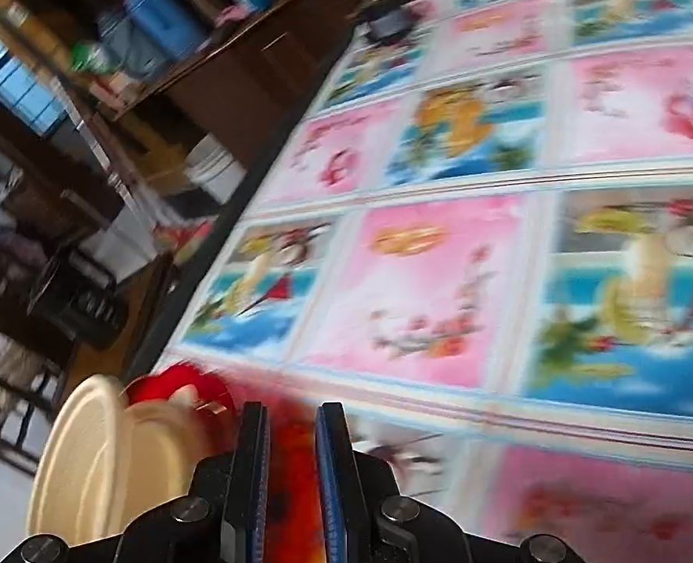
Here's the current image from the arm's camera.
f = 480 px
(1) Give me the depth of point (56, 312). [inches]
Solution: 38.0 inches
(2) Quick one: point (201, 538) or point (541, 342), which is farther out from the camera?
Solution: point (541, 342)
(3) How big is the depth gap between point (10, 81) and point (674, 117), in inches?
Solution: 110.6 inches
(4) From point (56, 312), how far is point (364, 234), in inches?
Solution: 36.2 inches
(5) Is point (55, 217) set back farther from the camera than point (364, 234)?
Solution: yes
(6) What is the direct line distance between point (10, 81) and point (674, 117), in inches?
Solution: 170.3 inches
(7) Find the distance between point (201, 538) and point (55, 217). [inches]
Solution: 155.1 inches
